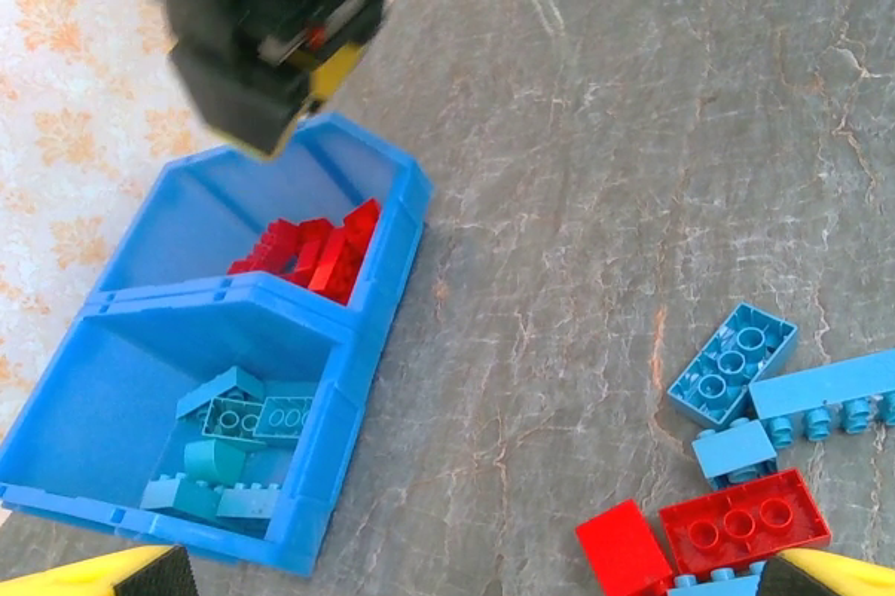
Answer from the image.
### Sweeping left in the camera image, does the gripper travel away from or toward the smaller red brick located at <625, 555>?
away from

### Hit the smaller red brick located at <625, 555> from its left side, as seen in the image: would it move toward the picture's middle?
no

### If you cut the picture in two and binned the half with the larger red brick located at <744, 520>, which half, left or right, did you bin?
right

